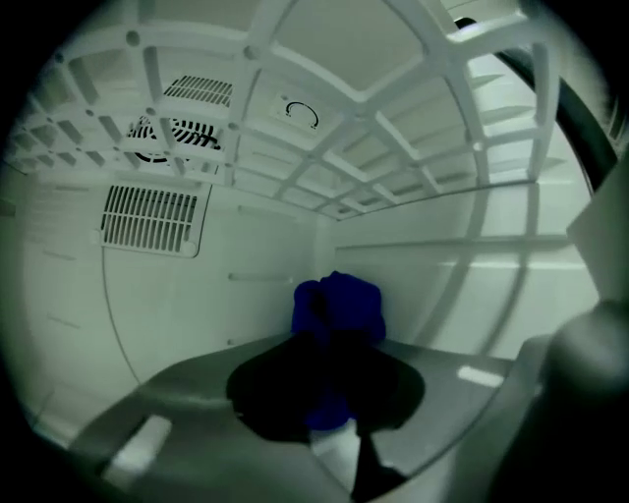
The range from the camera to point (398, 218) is 3.8 inches.
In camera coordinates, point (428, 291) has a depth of 2.9 inches.
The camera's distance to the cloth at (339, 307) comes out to 4.0 inches.
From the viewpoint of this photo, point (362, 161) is 5.1 inches away.
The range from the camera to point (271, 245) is 5.3 inches.
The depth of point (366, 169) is 4.9 inches.
